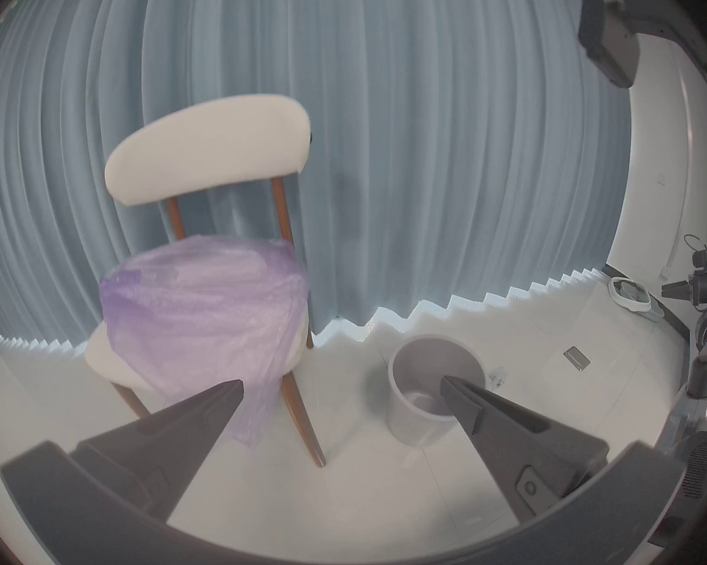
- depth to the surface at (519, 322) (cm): 89.7
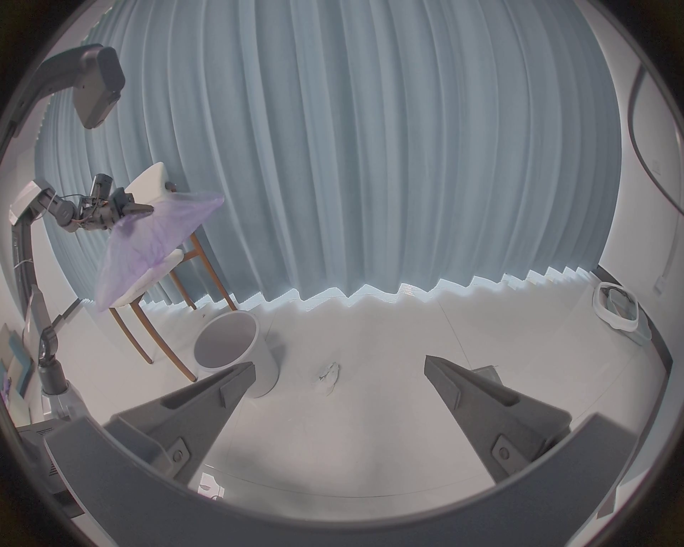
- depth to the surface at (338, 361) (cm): 63.3
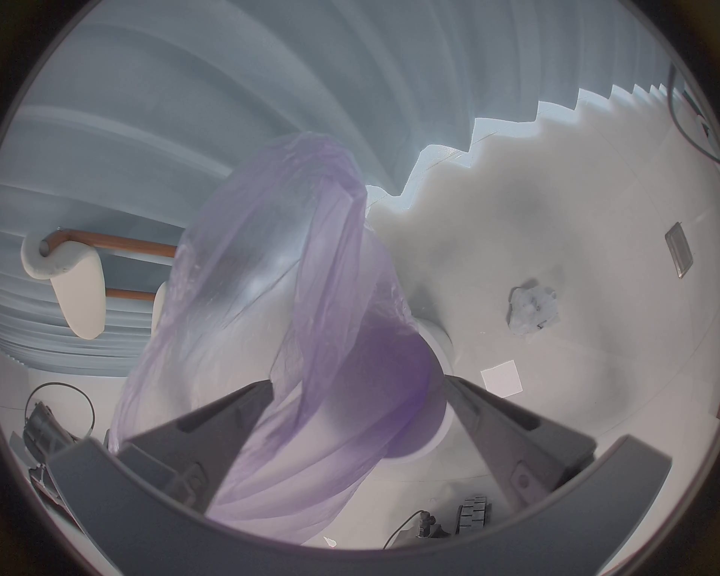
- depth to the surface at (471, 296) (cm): 40.2
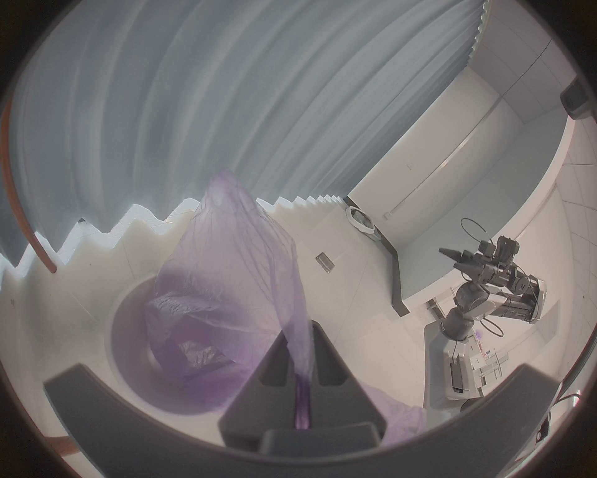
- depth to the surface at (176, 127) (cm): 28.4
